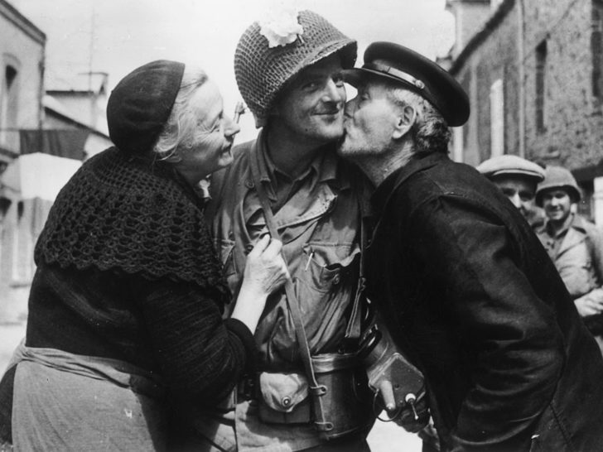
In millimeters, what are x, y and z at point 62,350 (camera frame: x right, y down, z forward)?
(-738, 385, 2333)

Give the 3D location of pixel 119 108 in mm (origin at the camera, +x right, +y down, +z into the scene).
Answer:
(-563, -363, 2339)

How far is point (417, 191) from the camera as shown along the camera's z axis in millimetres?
2378

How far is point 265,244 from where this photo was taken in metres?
2.64

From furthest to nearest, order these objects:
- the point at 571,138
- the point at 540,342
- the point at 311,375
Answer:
1. the point at 571,138
2. the point at 311,375
3. the point at 540,342

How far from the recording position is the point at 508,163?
5.24 meters

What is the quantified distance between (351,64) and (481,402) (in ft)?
4.38

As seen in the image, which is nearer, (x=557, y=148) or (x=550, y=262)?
(x=550, y=262)

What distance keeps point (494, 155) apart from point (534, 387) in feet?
51.3

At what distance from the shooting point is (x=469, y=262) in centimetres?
218

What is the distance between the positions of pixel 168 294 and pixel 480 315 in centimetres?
91

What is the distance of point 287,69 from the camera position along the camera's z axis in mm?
2631

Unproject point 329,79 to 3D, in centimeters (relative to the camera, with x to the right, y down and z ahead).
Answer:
(10, -53, 273)

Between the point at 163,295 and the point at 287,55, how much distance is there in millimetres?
967

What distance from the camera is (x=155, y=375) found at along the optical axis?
243cm

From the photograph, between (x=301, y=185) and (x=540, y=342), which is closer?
(x=540, y=342)

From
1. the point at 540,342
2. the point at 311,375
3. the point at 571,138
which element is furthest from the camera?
the point at 571,138

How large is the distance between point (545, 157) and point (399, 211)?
1101 centimetres

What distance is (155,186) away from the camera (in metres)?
2.32

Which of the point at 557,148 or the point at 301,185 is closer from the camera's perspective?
the point at 301,185

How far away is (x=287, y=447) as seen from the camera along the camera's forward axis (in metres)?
2.63

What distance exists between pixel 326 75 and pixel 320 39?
0.14 meters

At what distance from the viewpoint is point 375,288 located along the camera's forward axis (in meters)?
2.60
